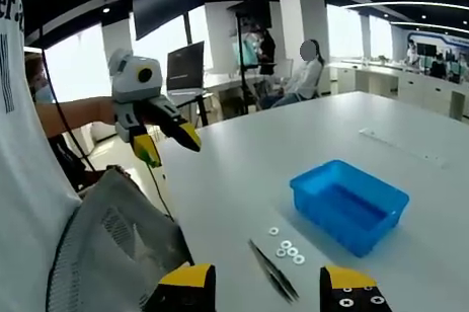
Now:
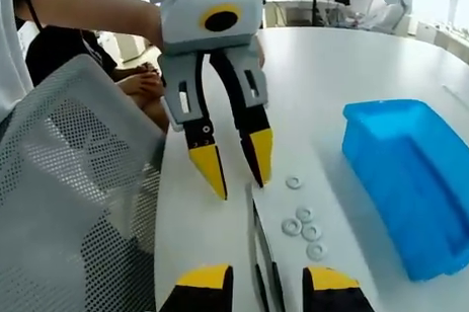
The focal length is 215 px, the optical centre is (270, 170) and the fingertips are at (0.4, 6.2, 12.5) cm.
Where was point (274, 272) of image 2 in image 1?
[281, 275]
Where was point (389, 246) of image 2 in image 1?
[338, 246]
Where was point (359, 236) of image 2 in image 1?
[321, 249]
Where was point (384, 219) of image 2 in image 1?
[331, 234]
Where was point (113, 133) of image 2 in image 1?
[144, 226]
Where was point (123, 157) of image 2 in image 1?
[154, 243]
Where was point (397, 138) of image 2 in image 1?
[326, 188]
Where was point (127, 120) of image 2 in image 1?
[150, 215]
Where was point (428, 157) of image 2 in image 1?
[351, 192]
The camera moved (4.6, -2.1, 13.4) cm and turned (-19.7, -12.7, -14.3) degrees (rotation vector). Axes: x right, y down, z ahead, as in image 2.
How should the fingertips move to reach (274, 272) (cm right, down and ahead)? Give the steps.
Same point in image 1: (281, 275)
Lens distortion: too large to triangulate
Estimated depth: about 13.9 cm
Right of the camera: about 0.3 cm
Down from the camera: about 7.1 cm
From the fingertips = (right, down, depth) - fingertips = (0.3, 7.1, 13.9) - (0.4, 6.2, 12.5) = (-0.1, 0.9, 1.4) cm
Between the fingers? maybe
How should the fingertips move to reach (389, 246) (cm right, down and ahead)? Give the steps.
Same point in image 1: (338, 246)
Lens distortion: significant, but it mostly cancels in the depth
Without the rotation = (338, 246) rotated by (19.7, 12.7, 14.3) degrees = (375, 193)
Shift in y = 193 - 246 = -53 px
Pixels from centre = 193 - 170 = 23 px
Depth = (focal length * move down - pixels from centre * move ahead) / shift = (215 * (-2.1) - 23 * 13.4) / (-53) = (-451.5 - 308.2) / (-53) = -759.7 / (-53) = 14.3 cm
Right of the camera: about 9.4 cm
Down from the camera: about 6.0 cm
From the fingertips = (right, down, depth) - fingertips = (9.4, 6.0, 14.3) - (0.4, 6.2, 12.5) = (9.0, -0.2, 1.8) cm
Between the fingers? no
